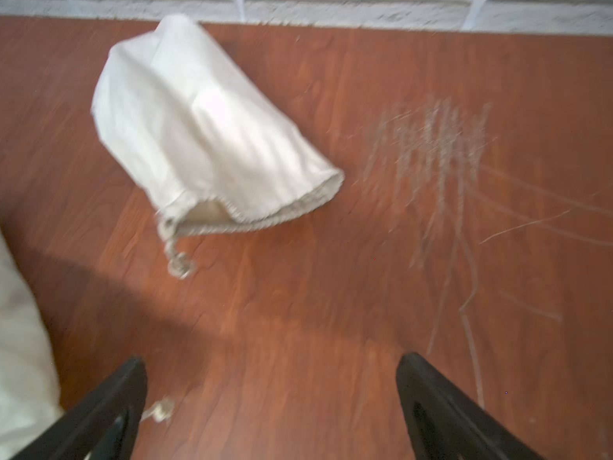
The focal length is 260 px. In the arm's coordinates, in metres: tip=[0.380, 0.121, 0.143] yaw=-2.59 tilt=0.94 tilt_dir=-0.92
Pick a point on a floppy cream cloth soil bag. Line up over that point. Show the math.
Floppy cream cloth soil bag: pixel (226, 167)
Where the gripper would land: (297, 368)
Gap right in the picture ~ -0.050 m
Gap up in the picture ~ 0.136 m
Picture right, in the arm's axes = (cos(yaw), sin(yaw)) = (cos(-2.59), sin(-2.59)) = (-0.852, -0.524)
Picture up, in the arm's axes = (-sin(yaw), cos(yaw)) = (0.524, -0.852)
Move = gap right * picture right + gap up * picture up = -0.050 * (-0.852, -0.524) + 0.136 * (0.524, -0.852) = (0.114, -0.090) m
Goal = tip + move = (0.380, 0.121) + (0.114, -0.090) = (0.494, 0.031) m
Length of the move = sqrt(0.114**2 + (-0.090)**2) = 0.145 m
Already lined up (within 0.02 m)? 0.145 >= 0.02, so no
